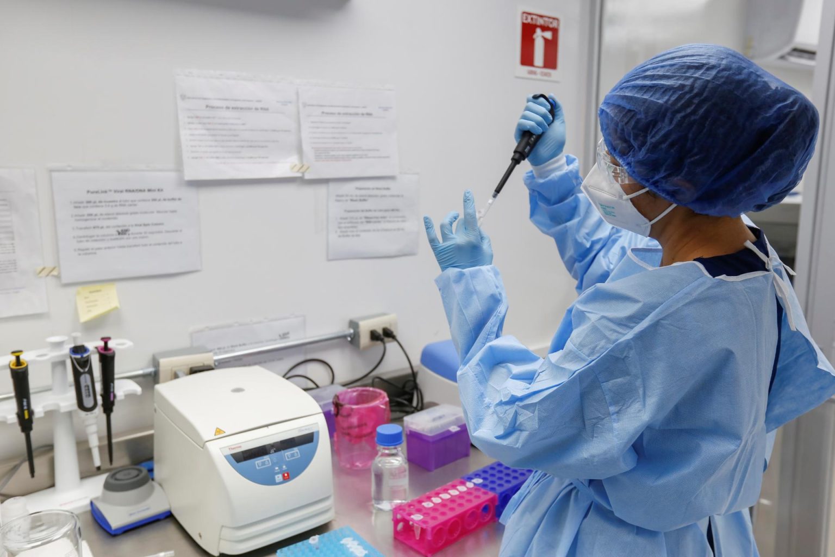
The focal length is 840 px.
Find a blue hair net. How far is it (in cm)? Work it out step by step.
Pixel: (709, 129)
Edge pixels: (602, 104), (811, 154)
Span in the image = √((811 - 602)² + (154 - 104)²) = 215 px
Physical span ≈ 25.4 cm
Distance = focal length · physical span / span in the image = 840 · 25.4 / 215 = 99.2 cm
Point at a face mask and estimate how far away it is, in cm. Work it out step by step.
Pixel: (617, 203)
Edge pixels: (585, 179), (650, 227)
Span in the image = √((650 - 585)² + (227 - 179)²) = 81 px
Physical span ≈ 10.7 cm
Distance = focal length · physical span / span in the image = 840 · 10.7 / 81 = 111.0 cm
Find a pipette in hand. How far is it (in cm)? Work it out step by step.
Pixel: (517, 158)
Edge pixels: (478, 224), (550, 99)
Span in the image = √((550 - 478)² + (224 - 99)²) = 144 px
Physical span ≈ 23.4 cm
Distance = focal length · physical span / span in the image = 840 · 23.4 / 144 = 136.5 cm
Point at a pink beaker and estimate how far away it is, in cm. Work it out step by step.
Pixel: (359, 424)
Edge pixels: (351, 468), (366, 387)
Span in the image = √((366 - 351)² + (468 - 387)²) = 82 px
Physical span ≈ 15.2 cm
Distance = focal length · physical span / span in the image = 840 · 15.2 / 82 = 155.7 cm
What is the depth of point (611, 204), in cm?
110.1
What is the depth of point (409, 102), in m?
1.755
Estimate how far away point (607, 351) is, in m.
0.979
